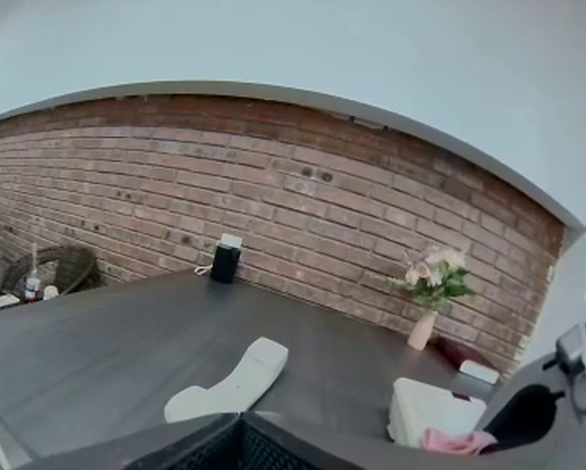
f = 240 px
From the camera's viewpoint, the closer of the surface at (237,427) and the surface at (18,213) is the surface at (237,427).
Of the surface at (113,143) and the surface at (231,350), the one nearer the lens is the surface at (231,350).
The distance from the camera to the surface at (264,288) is 0.867 meters.
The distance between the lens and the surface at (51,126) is 0.983 meters.
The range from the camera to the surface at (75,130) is 0.966 meters.
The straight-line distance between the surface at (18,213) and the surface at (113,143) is 0.972 meters.
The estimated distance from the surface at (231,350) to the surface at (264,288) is 0.531 meters.
